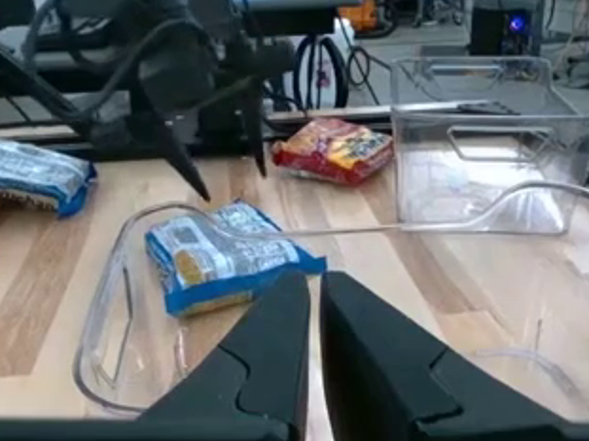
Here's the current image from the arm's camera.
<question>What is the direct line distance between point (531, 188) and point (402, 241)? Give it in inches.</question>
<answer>Around 4.5 inches.</answer>
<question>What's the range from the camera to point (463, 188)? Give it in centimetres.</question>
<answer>Close to 54.4 centimetres.</answer>
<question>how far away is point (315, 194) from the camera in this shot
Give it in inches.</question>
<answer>Roughly 25.1 inches from the viewpoint.</answer>
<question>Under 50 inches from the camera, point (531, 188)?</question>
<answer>Yes.</answer>
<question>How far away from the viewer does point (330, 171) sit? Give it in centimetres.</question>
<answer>It's 65.2 centimetres away.</answer>
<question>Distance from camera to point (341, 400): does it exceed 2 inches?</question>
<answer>Yes.</answer>
